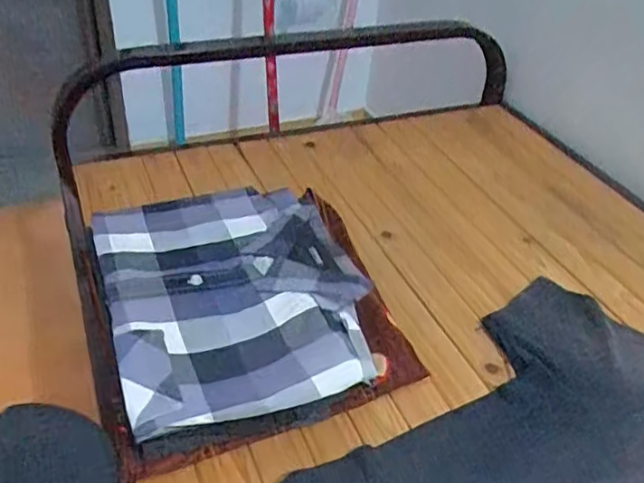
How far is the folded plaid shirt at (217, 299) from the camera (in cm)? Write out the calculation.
Opposite edges: (112, 335), (372, 287)
Real span ≈ 27.8 cm
Span in pixels = √((372 - 112)² + (335 - 287)²) = 264 px
Focal length ≈ 620 px
Distance = focal length · real span / span in pixels = 620 · 27.8 / 264 = 65.3 cm
